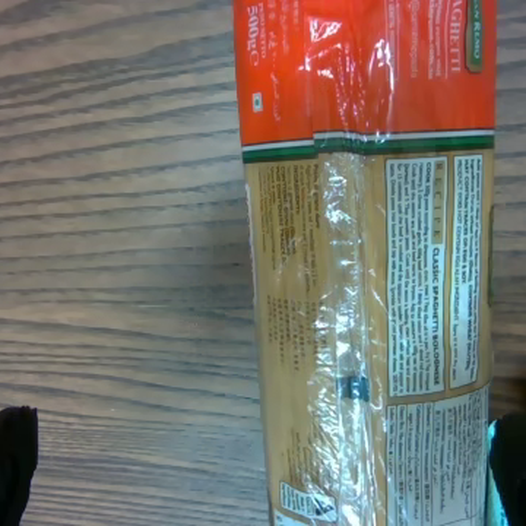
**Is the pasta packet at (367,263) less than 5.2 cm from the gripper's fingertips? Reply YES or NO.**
NO

